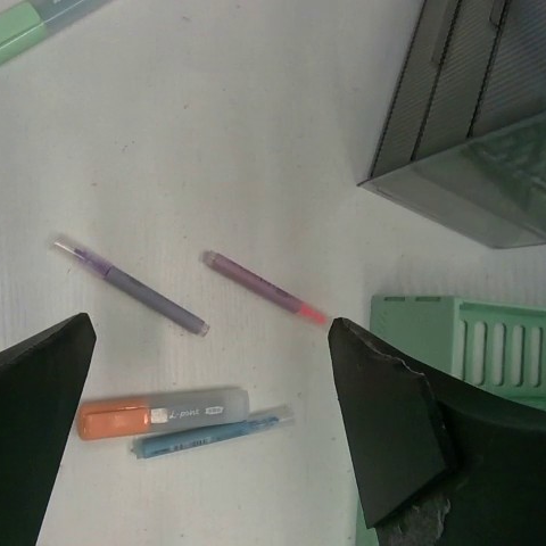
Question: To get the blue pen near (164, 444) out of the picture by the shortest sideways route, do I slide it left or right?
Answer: Left

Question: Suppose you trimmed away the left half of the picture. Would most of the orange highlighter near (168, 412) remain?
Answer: No

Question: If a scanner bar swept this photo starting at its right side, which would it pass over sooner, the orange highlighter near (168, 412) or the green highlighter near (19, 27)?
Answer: The orange highlighter

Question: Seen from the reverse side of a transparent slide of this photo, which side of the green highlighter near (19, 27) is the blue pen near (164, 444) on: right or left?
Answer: Left

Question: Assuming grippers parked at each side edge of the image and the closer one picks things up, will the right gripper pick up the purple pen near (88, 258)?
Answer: No

